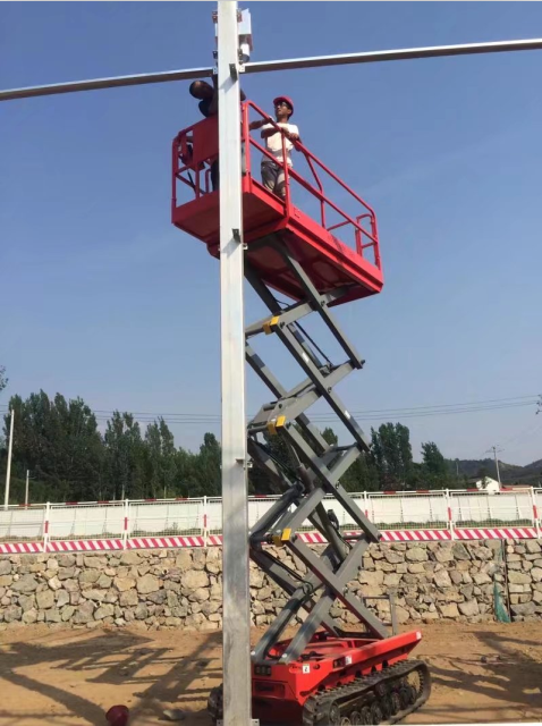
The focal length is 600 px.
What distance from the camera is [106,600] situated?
47.5ft

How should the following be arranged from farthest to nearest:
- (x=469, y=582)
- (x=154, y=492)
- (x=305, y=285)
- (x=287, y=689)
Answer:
(x=154, y=492)
(x=469, y=582)
(x=305, y=285)
(x=287, y=689)

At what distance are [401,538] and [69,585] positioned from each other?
8174 millimetres

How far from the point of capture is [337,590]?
7078 millimetres

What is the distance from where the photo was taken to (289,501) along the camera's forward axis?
7.52 meters

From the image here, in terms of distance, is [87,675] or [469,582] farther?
[469,582]

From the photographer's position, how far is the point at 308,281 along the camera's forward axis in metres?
7.57

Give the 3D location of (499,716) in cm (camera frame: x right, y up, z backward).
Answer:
(277, -428, -733)

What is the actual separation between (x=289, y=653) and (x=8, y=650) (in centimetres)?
855

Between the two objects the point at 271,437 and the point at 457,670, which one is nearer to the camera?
the point at 271,437

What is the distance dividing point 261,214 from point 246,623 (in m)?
4.25

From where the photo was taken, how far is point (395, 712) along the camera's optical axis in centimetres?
740

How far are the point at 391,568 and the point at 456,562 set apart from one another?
1554mm

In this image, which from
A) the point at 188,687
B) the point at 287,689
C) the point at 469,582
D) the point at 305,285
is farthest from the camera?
the point at 469,582

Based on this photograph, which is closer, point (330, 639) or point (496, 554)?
point (330, 639)

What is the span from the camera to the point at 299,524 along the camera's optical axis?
265 inches

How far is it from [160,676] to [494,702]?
5183 millimetres

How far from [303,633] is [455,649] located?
238 inches

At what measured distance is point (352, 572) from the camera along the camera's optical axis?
24.1 ft

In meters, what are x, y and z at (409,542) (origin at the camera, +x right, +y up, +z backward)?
(3.43, -4.44, -14.93)

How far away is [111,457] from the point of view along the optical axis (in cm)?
6281

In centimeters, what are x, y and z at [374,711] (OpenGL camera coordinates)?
(121, -406, -705)

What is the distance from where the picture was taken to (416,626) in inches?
541
